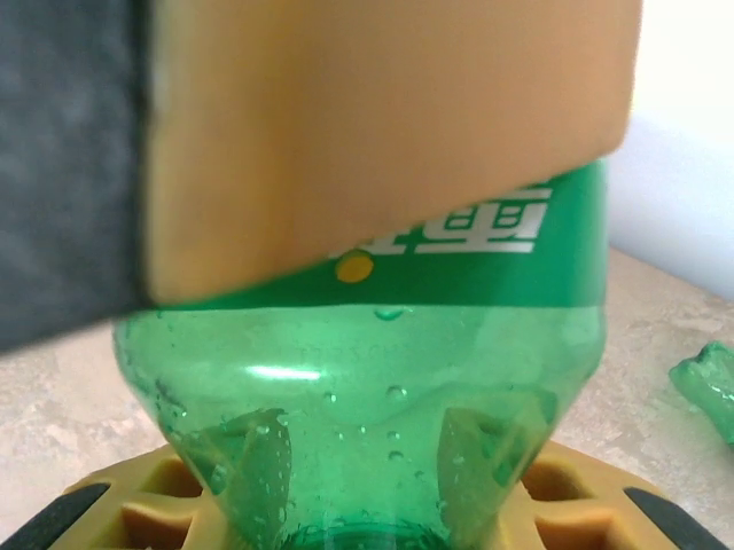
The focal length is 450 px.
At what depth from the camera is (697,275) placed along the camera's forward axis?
0.530 meters

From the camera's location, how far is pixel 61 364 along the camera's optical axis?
49.9 cm

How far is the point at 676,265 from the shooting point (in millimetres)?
543

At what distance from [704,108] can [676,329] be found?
22.7cm

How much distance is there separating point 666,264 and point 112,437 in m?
0.651

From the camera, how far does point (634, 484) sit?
6.3 centimetres

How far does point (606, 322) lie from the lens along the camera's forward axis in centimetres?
49.7

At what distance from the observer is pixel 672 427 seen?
0.413 meters

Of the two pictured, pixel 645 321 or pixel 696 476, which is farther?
pixel 645 321

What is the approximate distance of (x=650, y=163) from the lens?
19.79 inches

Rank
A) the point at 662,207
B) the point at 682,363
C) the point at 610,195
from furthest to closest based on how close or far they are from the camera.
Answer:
the point at 610,195 > the point at 662,207 > the point at 682,363

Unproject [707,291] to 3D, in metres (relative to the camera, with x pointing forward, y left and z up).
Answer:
(0.518, -0.396, -0.022)

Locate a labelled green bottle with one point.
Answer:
[379, 355]

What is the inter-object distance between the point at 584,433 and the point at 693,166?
30.4cm

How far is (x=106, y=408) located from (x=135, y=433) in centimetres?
4.9

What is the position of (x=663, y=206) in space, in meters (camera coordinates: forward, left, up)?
(0.519, -0.346, 0.076)

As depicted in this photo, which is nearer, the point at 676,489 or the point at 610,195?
the point at 676,489

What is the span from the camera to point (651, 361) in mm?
460
